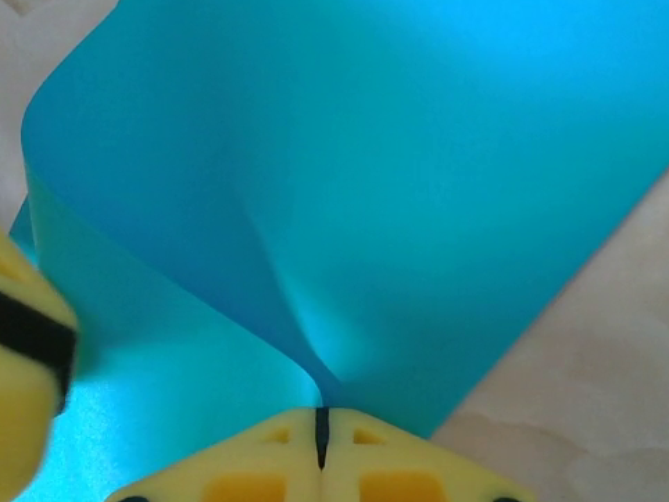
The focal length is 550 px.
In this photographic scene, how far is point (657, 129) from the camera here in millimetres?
73

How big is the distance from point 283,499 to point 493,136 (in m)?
0.058

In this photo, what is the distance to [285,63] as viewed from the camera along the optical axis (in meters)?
0.091

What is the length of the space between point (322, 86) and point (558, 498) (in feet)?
0.243

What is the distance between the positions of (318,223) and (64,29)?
0.231ft

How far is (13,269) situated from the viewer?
0.079m

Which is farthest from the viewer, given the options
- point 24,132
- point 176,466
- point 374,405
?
point 24,132

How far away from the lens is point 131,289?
107 mm

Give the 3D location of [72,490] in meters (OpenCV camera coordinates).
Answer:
(-0.057, 0.052, 0.118)

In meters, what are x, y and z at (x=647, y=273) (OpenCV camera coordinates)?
(0.043, 0.003, 0.076)

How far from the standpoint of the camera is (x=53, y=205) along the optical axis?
11.2cm

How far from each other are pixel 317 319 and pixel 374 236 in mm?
18

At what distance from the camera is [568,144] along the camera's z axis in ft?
0.254

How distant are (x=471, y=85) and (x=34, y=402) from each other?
0.071 m

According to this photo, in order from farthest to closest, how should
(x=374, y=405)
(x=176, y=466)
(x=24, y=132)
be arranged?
(x=24, y=132) > (x=374, y=405) > (x=176, y=466)

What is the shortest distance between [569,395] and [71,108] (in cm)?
10.6

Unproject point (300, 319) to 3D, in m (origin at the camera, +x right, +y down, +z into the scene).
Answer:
(-0.006, 0.012, 0.095)

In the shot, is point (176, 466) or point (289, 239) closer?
point (176, 466)

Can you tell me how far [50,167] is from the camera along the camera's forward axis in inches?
4.41

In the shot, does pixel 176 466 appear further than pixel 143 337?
No

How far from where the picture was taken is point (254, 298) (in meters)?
0.098

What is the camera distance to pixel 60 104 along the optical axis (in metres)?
0.111

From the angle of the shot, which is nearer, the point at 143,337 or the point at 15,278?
the point at 15,278
